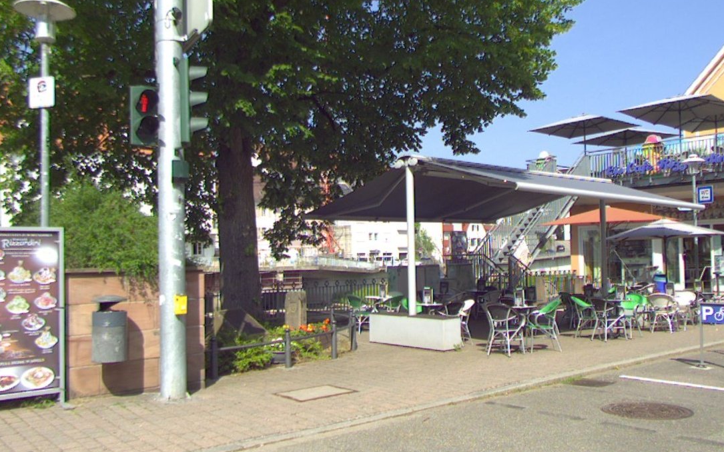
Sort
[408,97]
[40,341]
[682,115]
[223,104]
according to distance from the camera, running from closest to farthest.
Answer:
[40,341] < [223,104] < [408,97] < [682,115]

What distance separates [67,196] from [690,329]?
1248cm

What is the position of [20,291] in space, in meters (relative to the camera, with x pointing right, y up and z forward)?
(-3.34, -0.62, 6.42)

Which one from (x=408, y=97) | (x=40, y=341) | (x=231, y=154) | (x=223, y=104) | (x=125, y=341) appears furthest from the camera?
(x=408, y=97)

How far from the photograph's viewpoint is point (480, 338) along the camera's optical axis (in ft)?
43.5

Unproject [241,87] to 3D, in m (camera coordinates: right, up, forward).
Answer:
(-2.01, 2.24, 11.10)

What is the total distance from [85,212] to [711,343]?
32.9 ft

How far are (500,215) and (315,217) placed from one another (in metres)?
5.88

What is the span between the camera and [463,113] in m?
13.2

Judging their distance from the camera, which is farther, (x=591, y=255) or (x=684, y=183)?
(x=591, y=255)

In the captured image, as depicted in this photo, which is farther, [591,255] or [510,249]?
[591,255]

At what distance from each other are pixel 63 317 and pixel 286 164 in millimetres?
8047

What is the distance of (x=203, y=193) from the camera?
14002mm

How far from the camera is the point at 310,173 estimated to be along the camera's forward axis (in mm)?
17433

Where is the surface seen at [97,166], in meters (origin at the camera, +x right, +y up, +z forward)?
(-5.08, 1.10, 12.63)

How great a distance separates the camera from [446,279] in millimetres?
16247

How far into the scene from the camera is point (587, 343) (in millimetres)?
11763

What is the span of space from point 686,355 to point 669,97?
14.3 m

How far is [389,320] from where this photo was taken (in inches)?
480

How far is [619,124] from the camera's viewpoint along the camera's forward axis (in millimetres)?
25546

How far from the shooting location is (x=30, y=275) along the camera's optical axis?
648 centimetres

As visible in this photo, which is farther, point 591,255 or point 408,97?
point 591,255

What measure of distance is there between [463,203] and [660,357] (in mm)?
7007
